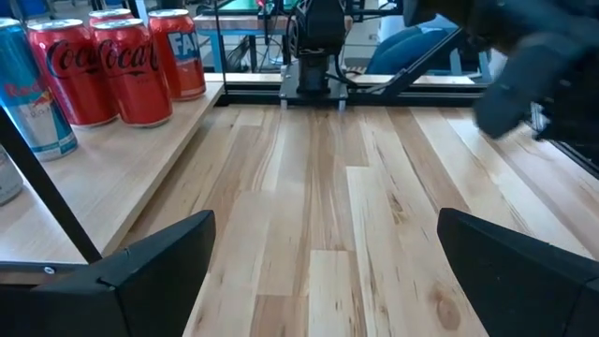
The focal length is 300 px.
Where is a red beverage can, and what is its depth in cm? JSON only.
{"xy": [127, 51], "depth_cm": 34.2}
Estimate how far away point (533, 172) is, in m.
0.390
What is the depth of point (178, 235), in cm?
8.3
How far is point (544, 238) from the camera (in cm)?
29.7
